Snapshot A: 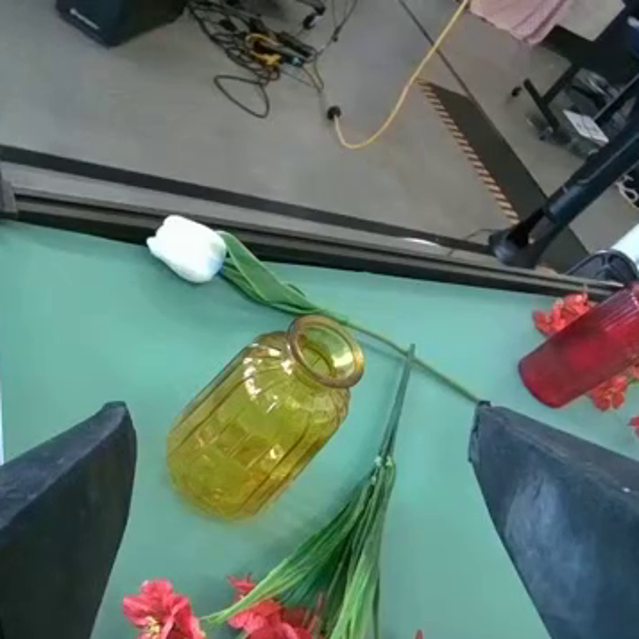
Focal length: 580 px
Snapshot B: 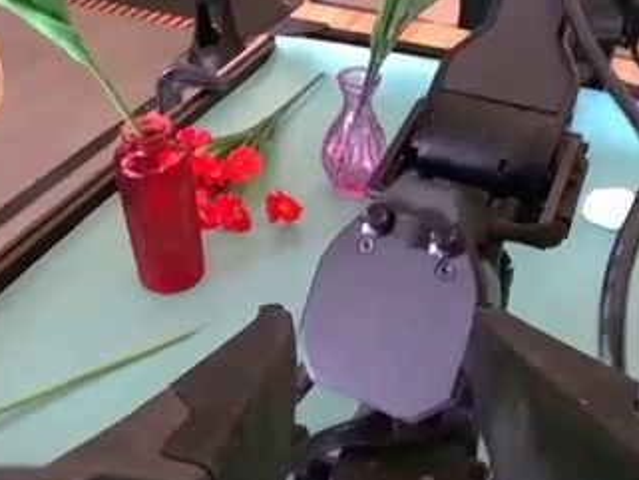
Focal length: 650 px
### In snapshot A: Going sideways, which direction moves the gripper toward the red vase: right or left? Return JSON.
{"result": "right"}

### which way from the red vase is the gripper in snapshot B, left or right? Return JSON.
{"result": "right"}

